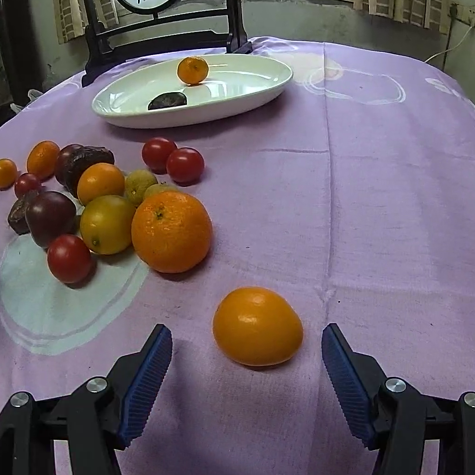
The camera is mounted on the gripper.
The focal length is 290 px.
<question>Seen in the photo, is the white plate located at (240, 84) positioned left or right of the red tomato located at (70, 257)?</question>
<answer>Right.</answer>
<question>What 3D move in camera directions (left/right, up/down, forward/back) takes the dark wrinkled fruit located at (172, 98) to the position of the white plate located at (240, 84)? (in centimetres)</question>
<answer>Right: 6.8 cm / up: 6.7 cm / forward: 7.7 cm.</answer>
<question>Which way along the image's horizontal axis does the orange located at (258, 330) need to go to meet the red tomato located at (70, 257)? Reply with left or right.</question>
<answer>Left.</answer>
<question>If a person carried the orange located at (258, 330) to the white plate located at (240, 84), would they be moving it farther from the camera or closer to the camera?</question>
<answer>Farther.</answer>
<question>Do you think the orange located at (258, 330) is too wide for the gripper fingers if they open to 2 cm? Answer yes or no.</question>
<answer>Yes.</answer>
